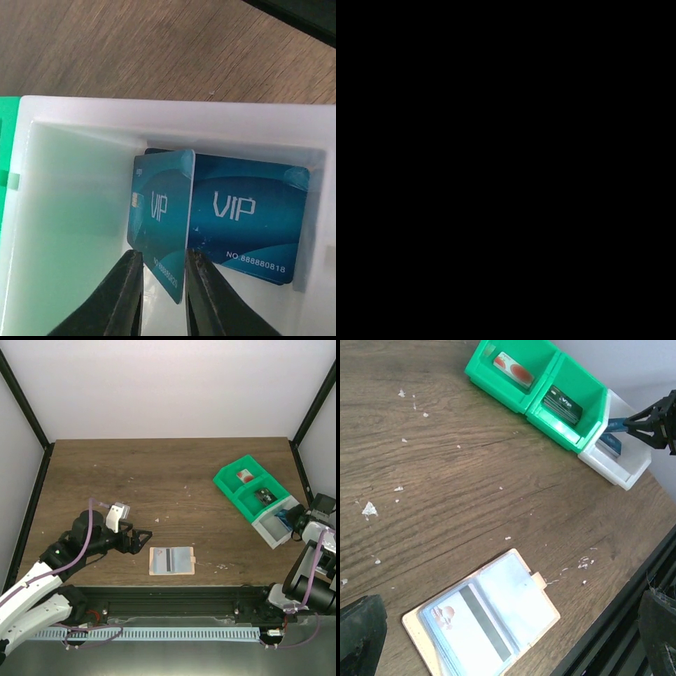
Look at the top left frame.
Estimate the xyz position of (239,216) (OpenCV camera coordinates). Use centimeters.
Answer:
(3.5, 2.4, 13.5)

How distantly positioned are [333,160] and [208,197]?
0.08 metres

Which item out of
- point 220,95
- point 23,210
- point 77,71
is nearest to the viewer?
point 23,210

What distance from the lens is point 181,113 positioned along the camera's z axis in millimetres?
81

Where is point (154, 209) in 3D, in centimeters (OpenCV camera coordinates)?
(-0.6, 1.8, 11.8)

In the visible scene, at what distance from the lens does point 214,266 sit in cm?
7.9

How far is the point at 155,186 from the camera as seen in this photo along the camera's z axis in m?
0.12

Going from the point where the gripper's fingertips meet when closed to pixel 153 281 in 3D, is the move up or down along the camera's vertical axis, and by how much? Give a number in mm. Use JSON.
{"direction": "down", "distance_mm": 34}

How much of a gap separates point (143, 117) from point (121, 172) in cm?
7.6

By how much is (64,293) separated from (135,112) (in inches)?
4.11

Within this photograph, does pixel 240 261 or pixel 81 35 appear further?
pixel 81 35

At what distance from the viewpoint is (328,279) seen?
2.49 inches

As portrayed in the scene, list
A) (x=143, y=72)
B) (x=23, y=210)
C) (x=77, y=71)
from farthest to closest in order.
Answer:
(x=77, y=71), (x=143, y=72), (x=23, y=210)

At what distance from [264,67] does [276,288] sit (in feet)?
0.37

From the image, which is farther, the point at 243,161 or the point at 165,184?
the point at 243,161

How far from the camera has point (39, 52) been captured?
0.23 meters

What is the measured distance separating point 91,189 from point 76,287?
5.4cm

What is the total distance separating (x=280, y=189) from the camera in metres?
0.13

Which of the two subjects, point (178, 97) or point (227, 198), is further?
point (178, 97)

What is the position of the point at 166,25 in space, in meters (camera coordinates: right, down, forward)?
(-0.001, -0.091, 0.173)

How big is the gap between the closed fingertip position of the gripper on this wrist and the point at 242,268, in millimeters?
56

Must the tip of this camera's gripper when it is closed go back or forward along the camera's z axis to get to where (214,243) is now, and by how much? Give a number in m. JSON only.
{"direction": "forward", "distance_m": 0.045}

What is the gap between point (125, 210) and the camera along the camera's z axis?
6.61 inches

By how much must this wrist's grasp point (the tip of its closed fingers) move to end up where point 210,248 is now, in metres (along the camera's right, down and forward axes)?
(0.023, 0.007, 0.046)

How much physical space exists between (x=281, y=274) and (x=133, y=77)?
14.4 cm

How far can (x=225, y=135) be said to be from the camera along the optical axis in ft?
0.24

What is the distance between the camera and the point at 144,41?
17.9 centimetres
